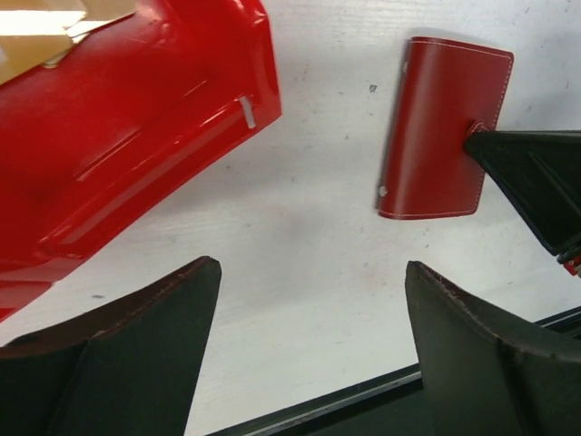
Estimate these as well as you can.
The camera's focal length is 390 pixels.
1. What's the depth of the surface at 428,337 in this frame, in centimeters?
about 11.4 cm
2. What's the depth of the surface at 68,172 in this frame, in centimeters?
about 18.3 cm
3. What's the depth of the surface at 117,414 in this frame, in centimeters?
about 8.1 cm
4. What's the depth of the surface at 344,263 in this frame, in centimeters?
about 26.1 cm
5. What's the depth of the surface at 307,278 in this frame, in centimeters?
about 25.5 cm
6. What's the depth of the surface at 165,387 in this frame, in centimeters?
about 10.5 cm
